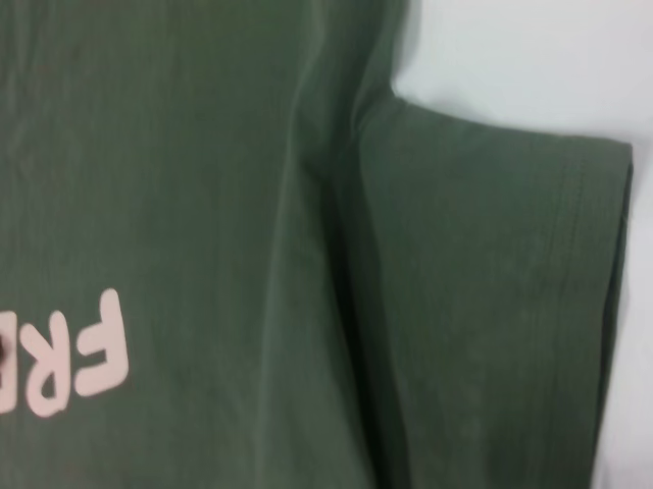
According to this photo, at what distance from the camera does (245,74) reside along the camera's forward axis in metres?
0.280

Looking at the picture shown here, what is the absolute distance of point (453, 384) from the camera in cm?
21.1

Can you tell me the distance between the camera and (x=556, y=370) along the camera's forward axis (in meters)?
0.197

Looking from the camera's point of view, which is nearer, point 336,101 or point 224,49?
point 336,101

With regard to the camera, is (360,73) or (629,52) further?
(360,73)

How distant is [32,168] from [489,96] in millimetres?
252

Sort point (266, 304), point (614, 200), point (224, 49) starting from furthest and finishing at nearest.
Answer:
point (224, 49) → point (266, 304) → point (614, 200)

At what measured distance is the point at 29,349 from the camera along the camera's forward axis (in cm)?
31.9

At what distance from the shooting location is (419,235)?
224mm

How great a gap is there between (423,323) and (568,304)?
0.048 meters

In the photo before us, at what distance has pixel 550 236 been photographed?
0.203m

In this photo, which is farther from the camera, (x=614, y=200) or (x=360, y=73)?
(x=360, y=73)

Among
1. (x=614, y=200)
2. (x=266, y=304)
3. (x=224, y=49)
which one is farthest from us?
(x=224, y=49)

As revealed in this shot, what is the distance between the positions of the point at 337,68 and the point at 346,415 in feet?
0.419

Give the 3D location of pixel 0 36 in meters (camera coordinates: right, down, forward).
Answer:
(-0.202, -0.128, 0.379)

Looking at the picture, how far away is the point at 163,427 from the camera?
0.883ft

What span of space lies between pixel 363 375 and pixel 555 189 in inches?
3.64

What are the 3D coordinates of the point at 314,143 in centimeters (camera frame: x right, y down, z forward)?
(-0.7, -3.9, 23.3)

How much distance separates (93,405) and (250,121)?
0.496ft

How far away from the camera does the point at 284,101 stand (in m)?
0.267

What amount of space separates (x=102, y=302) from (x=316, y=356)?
13.5 cm

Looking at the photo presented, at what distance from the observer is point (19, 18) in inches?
14.66

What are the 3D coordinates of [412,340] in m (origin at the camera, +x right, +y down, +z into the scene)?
(0.028, 0.034, 0.219)
